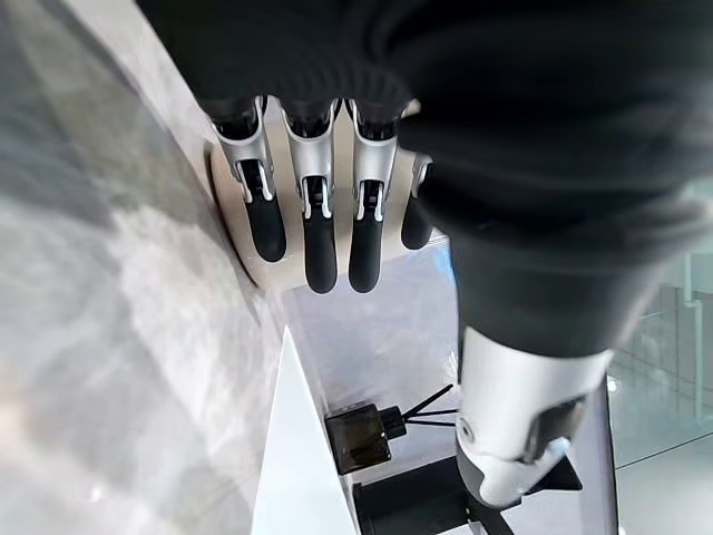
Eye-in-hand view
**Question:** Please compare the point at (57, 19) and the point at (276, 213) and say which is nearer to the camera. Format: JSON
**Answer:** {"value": "point at (57, 19)"}

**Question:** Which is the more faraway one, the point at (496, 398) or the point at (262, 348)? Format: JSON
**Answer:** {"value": "point at (262, 348)"}

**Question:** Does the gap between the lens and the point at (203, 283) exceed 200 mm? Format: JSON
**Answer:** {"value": false}

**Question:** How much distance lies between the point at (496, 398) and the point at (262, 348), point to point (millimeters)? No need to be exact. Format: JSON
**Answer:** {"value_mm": 129}

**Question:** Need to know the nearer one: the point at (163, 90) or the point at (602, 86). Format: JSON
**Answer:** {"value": "point at (602, 86)"}

